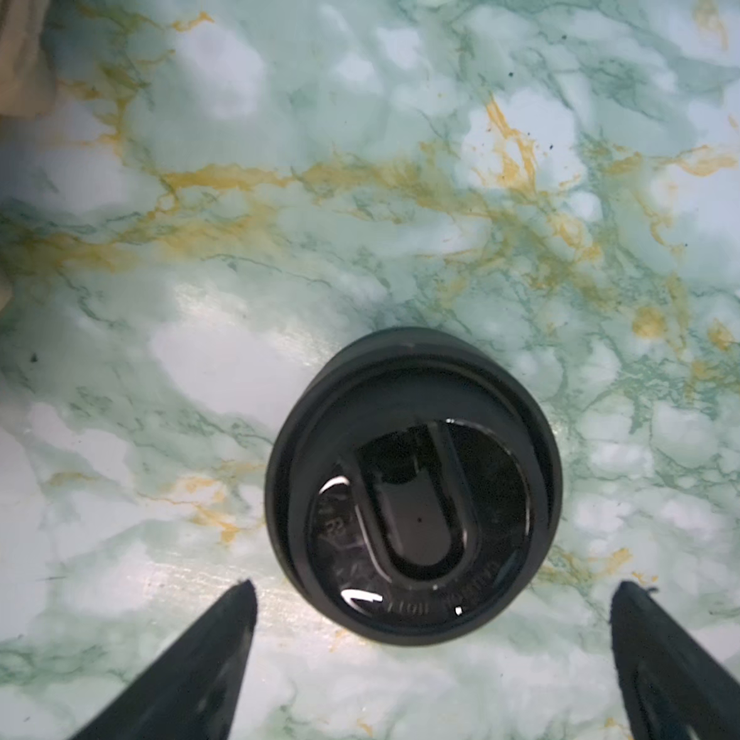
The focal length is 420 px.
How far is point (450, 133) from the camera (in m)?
0.16
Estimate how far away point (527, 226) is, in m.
0.17
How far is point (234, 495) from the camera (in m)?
0.17
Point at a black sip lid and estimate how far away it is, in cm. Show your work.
Position in the image: (416, 464)
Opposite edges: (294, 408), (533, 574)
Apparent size = √((533 - 294)² + (574 - 408)²) = 291 px
Real size ≈ 8.2 cm
Distance from the camera = focal length × real size / apparent size = 420 × 8.2 / 291 = 11.8 cm
